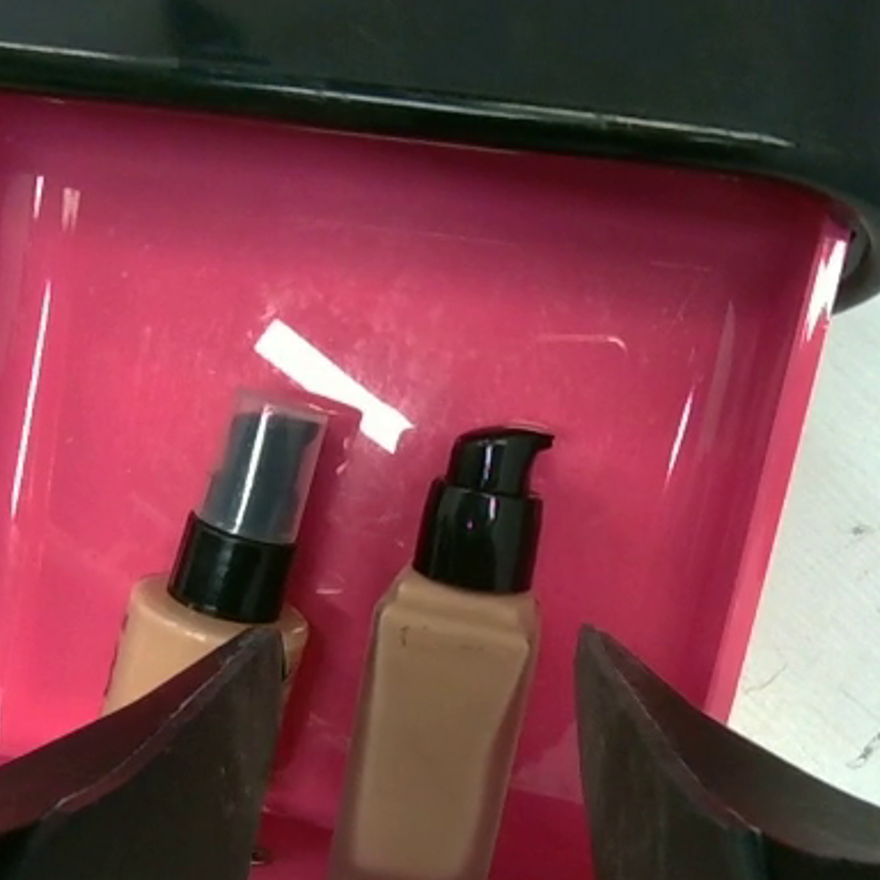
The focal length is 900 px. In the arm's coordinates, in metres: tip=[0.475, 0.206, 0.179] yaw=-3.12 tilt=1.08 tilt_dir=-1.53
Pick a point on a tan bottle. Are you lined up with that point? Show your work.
Tan bottle: at (454, 633)
Spot straight below the gripper: (432, 657)
Offset right in the picture: about 0.004 m
Offset up in the picture: about 0.004 m
Picture right, in the arm's axes = (cos(yaw), sin(yaw)) = (cos(-3.12), sin(-3.12)) = (-1.000, -0.022)
Picture up, in the arm's axes = (-sin(yaw), cos(yaw)) = (0.022, -1.000)
Move = offset right * picture right + offset up * picture up = 0.004 * (-1.000, -0.022) + 0.004 * (0.022, -1.000) = (-0.004, -0.004) m
Goal = tip + move = (0.475, 0.206) + (-0.004, -0.004) = (0.471, 0.202) m
Distance to move = sqrt((-0.004)^2 + (-0.004)^2) = 0.006 m
Lined up (within 0.02 m)? 0.006 < 0.02, so yes
